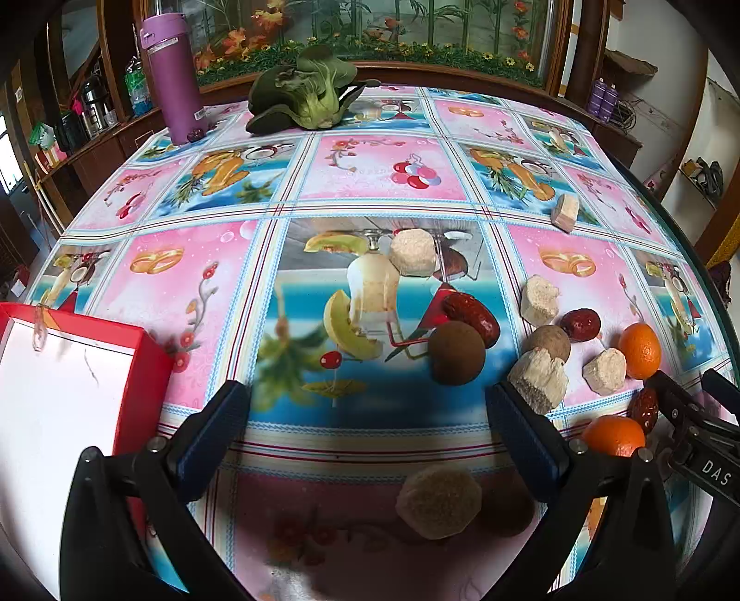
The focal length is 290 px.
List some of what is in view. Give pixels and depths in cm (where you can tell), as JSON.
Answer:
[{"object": "table", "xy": [370, 184], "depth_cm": 19.7}, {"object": "bok choy", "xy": [305, 96], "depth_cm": 23.1}, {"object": "purple bottle", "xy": [170, 74]}, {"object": "long date", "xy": [471, 312], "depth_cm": 11.8}, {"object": "brown round fruit", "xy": [456, 352], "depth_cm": 10.1}, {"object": "red box", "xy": [69, 397]}]

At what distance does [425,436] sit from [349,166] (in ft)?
0.670

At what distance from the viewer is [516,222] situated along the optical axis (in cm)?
17.6

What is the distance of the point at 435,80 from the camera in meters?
0.829

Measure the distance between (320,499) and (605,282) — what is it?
8.45 inches

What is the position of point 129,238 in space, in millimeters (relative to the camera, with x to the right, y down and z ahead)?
(-200, -56, 174)

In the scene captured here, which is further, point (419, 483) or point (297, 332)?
point (297, 332)

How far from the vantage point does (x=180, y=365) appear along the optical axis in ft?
0.378

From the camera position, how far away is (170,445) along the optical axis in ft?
0.199

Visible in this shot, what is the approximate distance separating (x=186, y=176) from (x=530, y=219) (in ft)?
1.034

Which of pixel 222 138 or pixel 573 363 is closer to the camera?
pixel 573 363

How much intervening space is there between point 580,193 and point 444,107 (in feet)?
0.730

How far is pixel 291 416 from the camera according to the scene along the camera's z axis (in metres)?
0.105

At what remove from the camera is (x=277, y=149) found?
0.243 metres

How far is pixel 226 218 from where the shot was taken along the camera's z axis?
6.98 inches

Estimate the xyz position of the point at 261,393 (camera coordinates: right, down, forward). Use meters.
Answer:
(-0.044, 0.037, 0.110)

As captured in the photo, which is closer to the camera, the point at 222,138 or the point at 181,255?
the point at 181,255

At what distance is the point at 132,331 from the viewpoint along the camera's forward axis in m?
0.092
